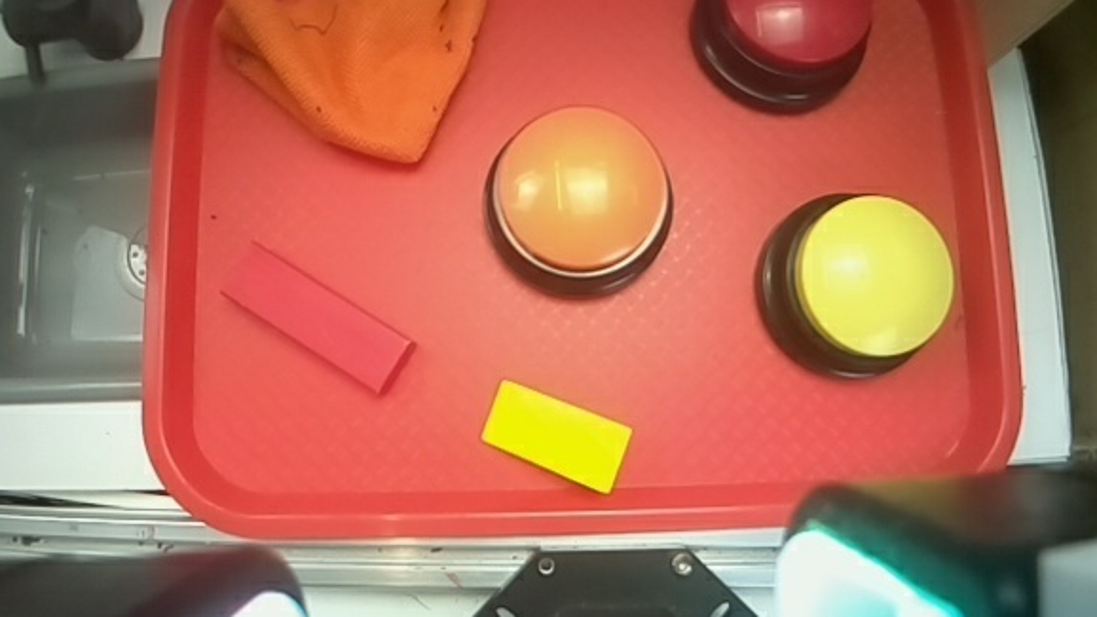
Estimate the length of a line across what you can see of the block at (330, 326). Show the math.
Actual size ≈ 10.0 cm
Edge pixels: (238, 266), (397, 370)
Apparent size = √((397 - 238)² + (370 - 266)²) = 190 px
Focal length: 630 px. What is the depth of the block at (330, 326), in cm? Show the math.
Distance = focal length · actual size / apparent size = 630 · 10.0 / 190 = 33.2 cm
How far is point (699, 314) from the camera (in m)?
0.33
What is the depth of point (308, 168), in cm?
32.9
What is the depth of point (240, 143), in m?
0.33
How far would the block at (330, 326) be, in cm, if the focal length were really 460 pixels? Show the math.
Distance = focal length · actual size / apparent size = 460 · 10.0 / 190 = 24.2 cm
